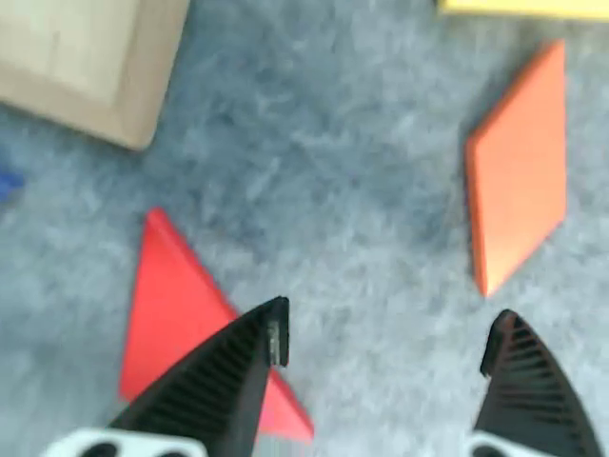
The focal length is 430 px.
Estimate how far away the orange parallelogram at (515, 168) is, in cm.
12.2
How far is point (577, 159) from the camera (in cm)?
13.2
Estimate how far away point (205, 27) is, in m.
0.12
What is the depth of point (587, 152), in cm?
13.1
